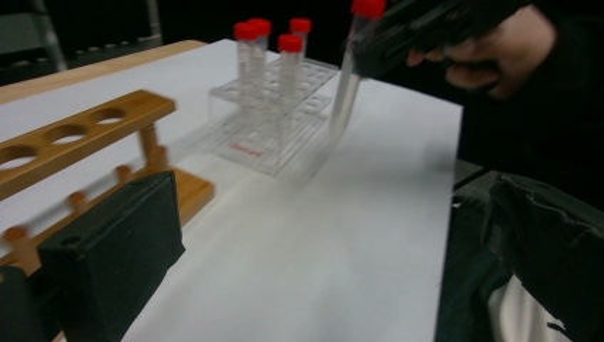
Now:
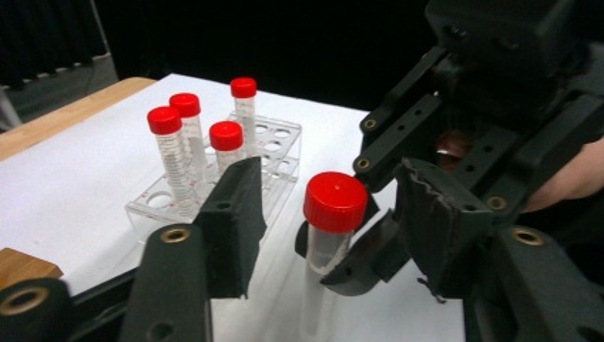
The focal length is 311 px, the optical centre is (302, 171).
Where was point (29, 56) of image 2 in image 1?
[85, 30]
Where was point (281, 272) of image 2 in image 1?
[311, 169]
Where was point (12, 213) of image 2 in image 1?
hidden
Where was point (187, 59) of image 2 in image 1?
hidden
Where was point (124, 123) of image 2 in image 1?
[188, 66]
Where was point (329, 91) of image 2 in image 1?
hidden
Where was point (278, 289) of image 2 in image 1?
[308, 178]
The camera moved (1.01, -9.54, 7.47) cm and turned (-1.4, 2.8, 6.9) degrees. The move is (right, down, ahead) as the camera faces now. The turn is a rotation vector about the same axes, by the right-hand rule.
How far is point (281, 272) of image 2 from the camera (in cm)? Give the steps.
Same point in image 1: (311, 169)
Lens distortion: small
Corrected for the turn = (311, 169) rotated by (1.4, -2.8, -6.9) degrees = (295, 161)
Disparity in y = 161 − 272 = -111 px
Pixels from centre = 161 − 171 = -10 px
Depth = (focal length × move down − pixels from centre × move ahead) ÷ disparity = (311 × (-9.54) − (-10) × 7.47) ÷ (-111) = (-2966.94 − (-74.7)) ÷ (-111) = -2892.24 ÷ (-111) = 26.1 cm
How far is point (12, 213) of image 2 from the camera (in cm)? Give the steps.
Same point in image 1: hidden, so can't triangulate
Depth by eye ≈ 29.4 cm
